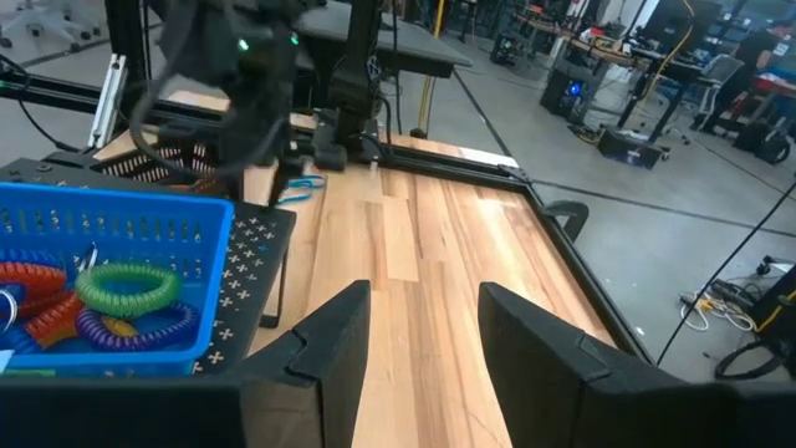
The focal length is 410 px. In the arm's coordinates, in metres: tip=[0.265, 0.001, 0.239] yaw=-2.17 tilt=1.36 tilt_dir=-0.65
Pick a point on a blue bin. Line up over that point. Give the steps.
Blue bin: pixel (112, 224)
Spot straight below the gripper: below the picture
Gap right in the picture: about -0.154 m
Gap up in the picture: about 0.107 m
Picture right, in the arm's axes = (cos(yaw), sin(yaw)) = (cos(-2.17), sin(-2.17)) = (-0.564, -0.826)
Picture up, in the arm's axes = (-sin(yaw), cos(yaw)) = (0.826, -0.564)
Move = gap right * picture right + gap up * picture up = -0.154 * (-0.564, -0.826) + 0.107 * (0.826, -0.564) = (0.175, 0.067) m
Target = tip + move = (0.265, 0.001) + (0.175, 0.067) = (0.440, 0.068) m
Distance to move = sqrt(0.175^2 + 0.067^2) = 0.187 m
Lined up before moving (within 0.02 m)? 0.187 >= 0.02, so no
